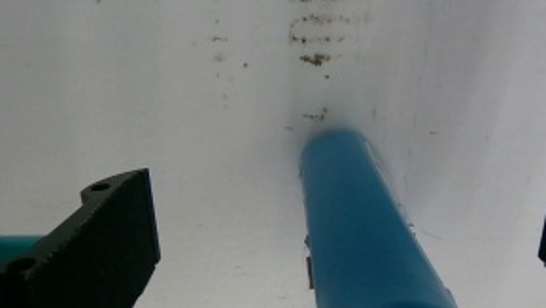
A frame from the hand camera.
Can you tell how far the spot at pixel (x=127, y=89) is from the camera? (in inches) 9.6 in
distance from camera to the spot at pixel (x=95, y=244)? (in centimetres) 7.7 cm
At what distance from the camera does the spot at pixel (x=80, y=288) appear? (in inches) 2.8 in
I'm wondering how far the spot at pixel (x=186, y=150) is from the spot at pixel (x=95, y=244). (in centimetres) 18.0 cm
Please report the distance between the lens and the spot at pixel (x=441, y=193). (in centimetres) 26.0 cm
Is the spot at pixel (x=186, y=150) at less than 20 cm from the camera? no
